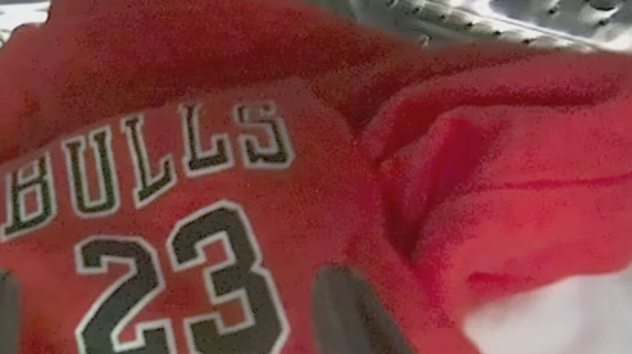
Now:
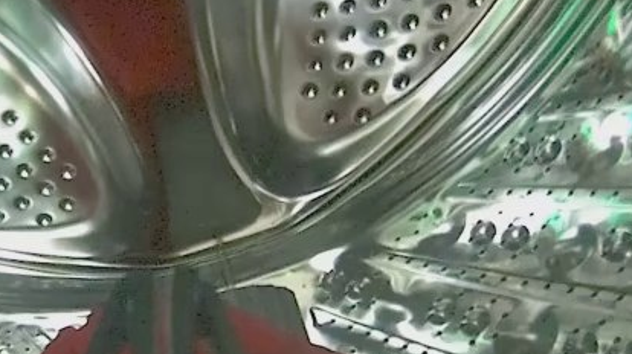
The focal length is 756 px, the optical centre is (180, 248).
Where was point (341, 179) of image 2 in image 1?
out of view
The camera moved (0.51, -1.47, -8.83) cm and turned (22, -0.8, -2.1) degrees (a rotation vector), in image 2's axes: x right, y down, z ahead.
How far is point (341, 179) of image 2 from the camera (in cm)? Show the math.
Match in image 1: out of view, so can't triangulate
Depth ≈ 39.5 cm
